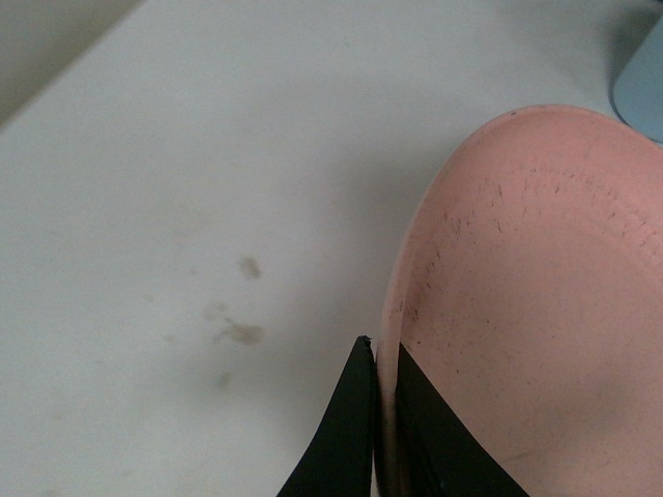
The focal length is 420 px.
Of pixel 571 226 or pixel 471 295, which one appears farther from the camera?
pixel 571 226

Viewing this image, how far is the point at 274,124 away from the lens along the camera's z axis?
231 mm

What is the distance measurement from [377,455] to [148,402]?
12.9cm

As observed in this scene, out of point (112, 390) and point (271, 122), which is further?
point (271, 122)

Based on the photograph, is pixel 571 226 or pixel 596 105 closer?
pixel 571 226

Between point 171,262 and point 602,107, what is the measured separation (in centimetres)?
26.4

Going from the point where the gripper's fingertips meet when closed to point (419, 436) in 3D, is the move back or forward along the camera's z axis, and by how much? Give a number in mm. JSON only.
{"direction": "back", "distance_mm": 33}

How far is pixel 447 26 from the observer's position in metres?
0.269

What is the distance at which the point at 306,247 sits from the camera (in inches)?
8.05

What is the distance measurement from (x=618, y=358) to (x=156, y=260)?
0.649 ft

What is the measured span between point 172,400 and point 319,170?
0.433 ft

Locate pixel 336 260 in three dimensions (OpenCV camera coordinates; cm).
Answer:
(0.2, 0.3, 20.3)

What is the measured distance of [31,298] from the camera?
18.5cm

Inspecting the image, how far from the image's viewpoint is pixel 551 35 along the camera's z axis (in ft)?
0.888

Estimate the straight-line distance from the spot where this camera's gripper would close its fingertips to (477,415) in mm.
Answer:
49

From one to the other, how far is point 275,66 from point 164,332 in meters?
0.165

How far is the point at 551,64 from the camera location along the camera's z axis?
10.27 inches

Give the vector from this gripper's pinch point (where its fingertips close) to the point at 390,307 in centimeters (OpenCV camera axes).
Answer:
(0.4, -1.0, -1.2)

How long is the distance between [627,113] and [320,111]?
0.593 ft

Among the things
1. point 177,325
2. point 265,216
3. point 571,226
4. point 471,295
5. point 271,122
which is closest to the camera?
point 471,295

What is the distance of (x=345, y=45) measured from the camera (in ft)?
0.843

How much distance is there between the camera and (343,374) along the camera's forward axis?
84 millimetres

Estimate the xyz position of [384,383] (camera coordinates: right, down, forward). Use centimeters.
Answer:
(1.1, 2.6, 8.3)

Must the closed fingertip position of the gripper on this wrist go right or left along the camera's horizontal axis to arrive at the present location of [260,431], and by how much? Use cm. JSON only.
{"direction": "left", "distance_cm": 3.8}

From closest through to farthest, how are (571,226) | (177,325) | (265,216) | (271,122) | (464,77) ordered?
(571,226) < (177,325) < (265,216) < (271,122) < (464,77)

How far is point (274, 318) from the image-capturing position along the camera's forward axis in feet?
0.623

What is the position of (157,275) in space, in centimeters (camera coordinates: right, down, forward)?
(-8.2, 1.0, 19.4)
